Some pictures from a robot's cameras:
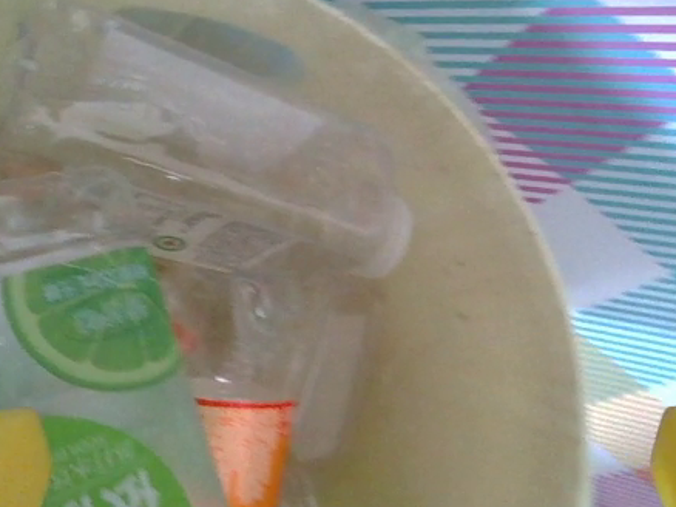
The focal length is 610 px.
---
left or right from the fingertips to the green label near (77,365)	left
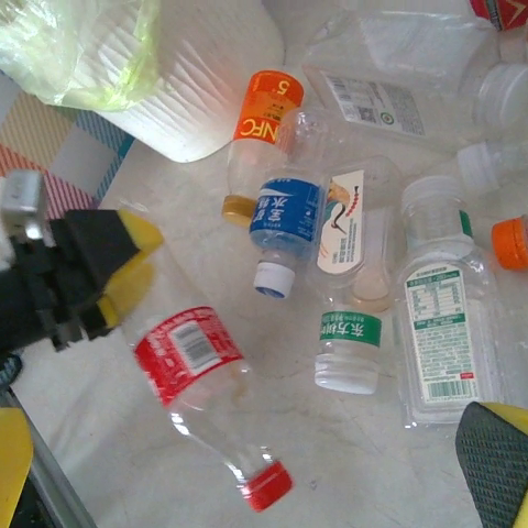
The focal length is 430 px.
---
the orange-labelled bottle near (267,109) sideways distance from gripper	right: 2.6 centimetres
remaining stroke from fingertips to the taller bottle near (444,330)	12.2 centimetres
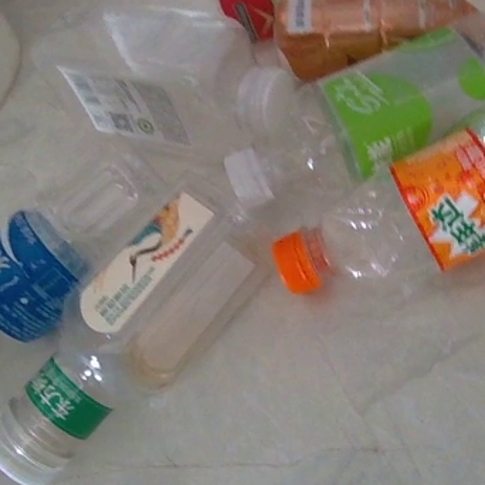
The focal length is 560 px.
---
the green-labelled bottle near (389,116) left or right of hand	right
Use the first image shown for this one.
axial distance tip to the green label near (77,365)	4.5 centimetres
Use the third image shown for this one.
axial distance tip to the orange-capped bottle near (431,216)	14.2 centimetres
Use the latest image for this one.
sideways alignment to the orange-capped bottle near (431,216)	right: 7.4 centimetres
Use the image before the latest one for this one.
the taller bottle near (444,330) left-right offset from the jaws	right: 10.8 centimetres
